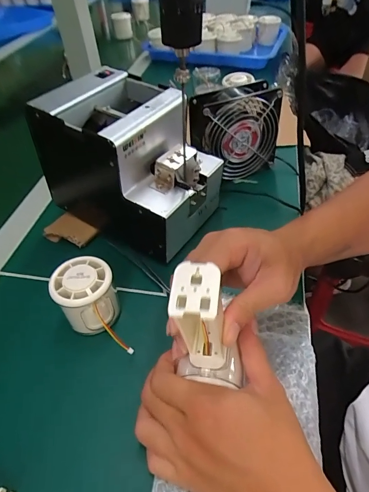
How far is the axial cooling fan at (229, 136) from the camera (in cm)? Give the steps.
Edges: (232, 87), (232, 180)
Real size ≈ 13.2 cm
Apparent size = 180 − 87 = 93 px
Focal length ≈ 350 px
Depth = focal length × real size / apparent size = 350 × 13.2 / 93 = 49.7 cm
